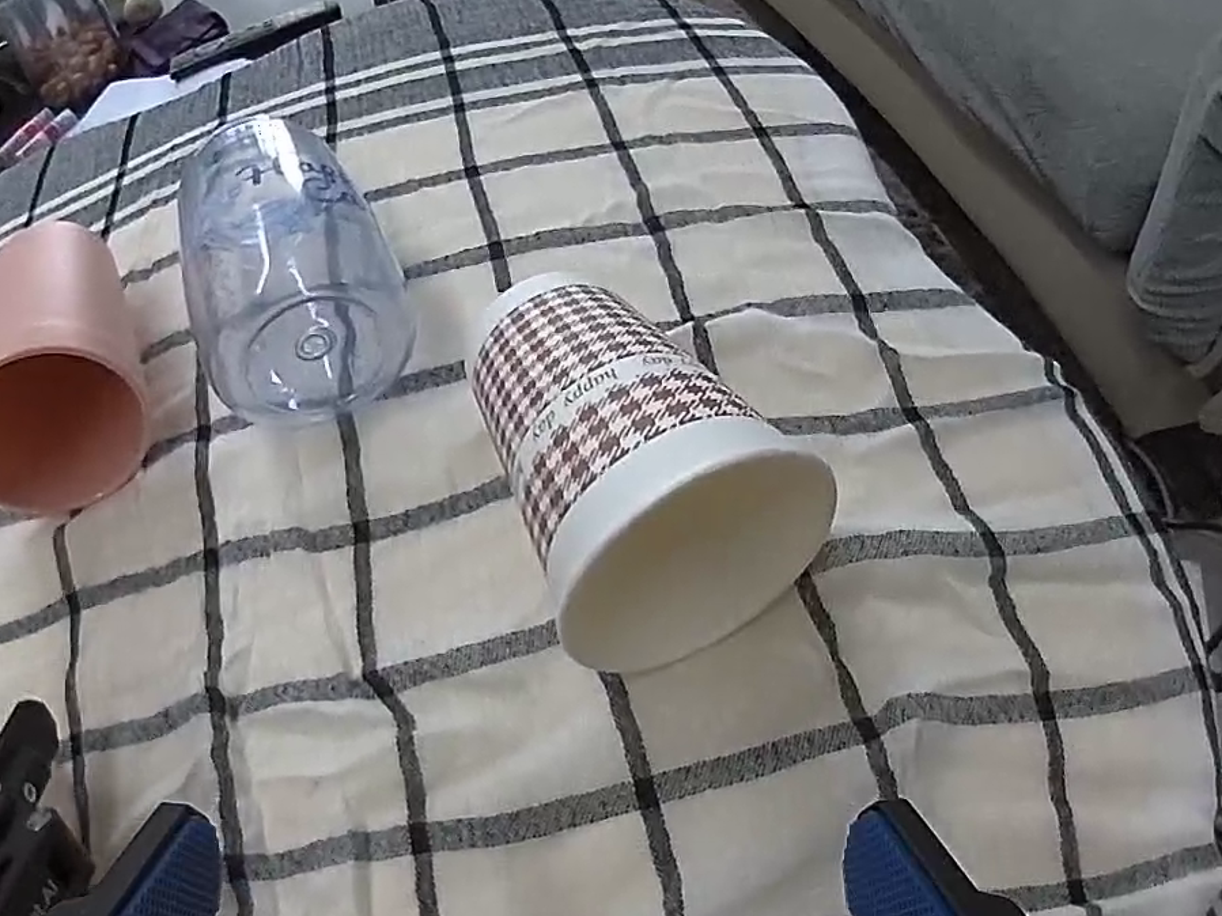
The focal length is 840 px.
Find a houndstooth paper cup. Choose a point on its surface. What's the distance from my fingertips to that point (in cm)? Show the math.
Where the fingertips would meet: at (537, 813), depth: about 12.9 cm
Houndstooth paper cup: at (643, 464), depth: about 17.0 cm
Forward = object depth - fingertip depth = 17.0 - 12.9 = 4.1 cm
Right of the fingertips: about 2.2 cm
Down from the fingertips: about -6.1 cm
Distance = sqrt(forward^2 + right^2 + down^2) = sqrt(4.1^2 + 2.2^2 + (-6.1)^2) = 7.7 cm
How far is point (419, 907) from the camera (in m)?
0.202
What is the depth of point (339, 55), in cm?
38.5
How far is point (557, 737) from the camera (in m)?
0.217
